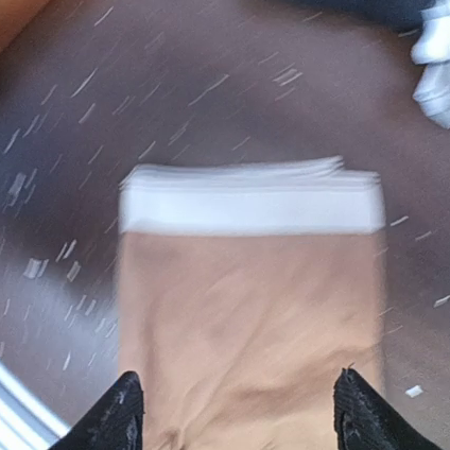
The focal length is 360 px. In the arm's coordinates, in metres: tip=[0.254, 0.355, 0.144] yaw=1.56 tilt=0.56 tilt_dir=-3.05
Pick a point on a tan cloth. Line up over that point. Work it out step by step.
Tan cloth: pixel (241, 327)
Going straight down, the gripper lands at: (250, 312)
Offset right in the picture ~ -0.006 m
Offset up in the picture ~ -0.009 m
Picture right, in the arm's axes = (cos(yaw), sin(yaw)) = (cos(1.56), sin(1.56)) = (0.011, 1.000)
Picture up, in the arm's axes = (-sin(yaw), cos(yaw)) = (-1.000, 0.011)
Move = offset right * picture right + offset up * picture up = -0.006 * (0.011, 1.000) + (-0.009) * (-1.000, 0.011) = (0.009, -0.006) m
New position = tip + move = (0.254, 0.355) + (0.009, -0.006) = (0.263, 0.349) m
Length of the move = sqrt(0.009**2 + (-0.006)**2) = 0.011 m
Lined up to begin with (within 0.02 m)? 0.011 < 0.02, so yes
